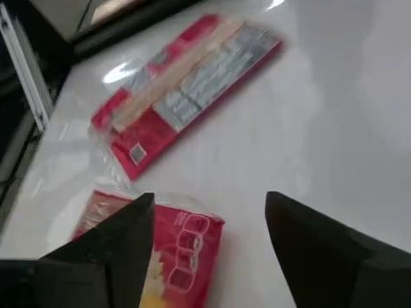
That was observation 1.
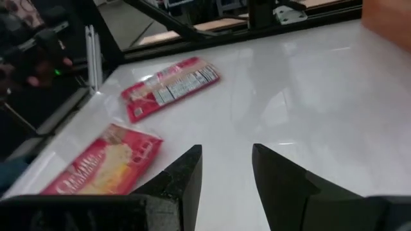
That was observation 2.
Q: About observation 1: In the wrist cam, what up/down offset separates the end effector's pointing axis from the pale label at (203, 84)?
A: Up by 3.2 cm
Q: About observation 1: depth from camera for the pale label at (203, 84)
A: Approximately 21.6 cm
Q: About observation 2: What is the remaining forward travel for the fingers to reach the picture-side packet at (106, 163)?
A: Approximately 11.3 cm
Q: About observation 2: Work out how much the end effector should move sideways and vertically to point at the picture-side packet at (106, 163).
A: Left by 13.1 cm, then down by 8.2 cm
